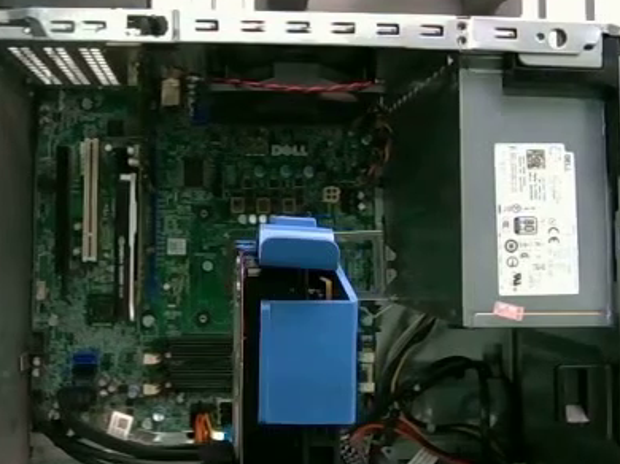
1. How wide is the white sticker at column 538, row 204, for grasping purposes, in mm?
41 millimetres
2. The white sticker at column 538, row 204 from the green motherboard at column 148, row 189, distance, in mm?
228 millimetres
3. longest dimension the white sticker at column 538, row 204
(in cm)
7.7 centimetres
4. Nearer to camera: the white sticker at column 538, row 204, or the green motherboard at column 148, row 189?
the white sticker
